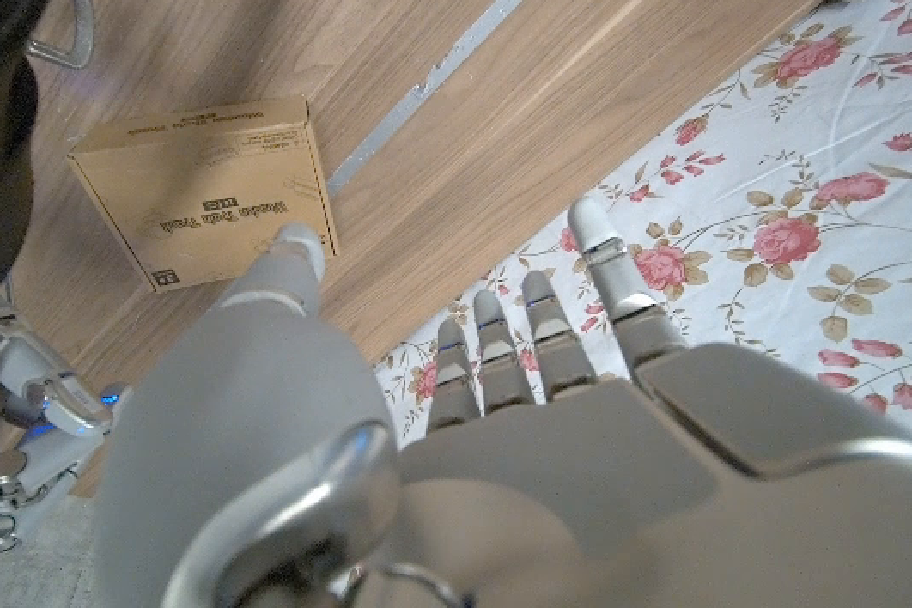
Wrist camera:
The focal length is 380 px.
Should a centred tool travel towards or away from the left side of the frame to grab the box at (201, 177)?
Towards.

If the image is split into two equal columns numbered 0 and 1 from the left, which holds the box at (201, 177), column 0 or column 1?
Column 0.

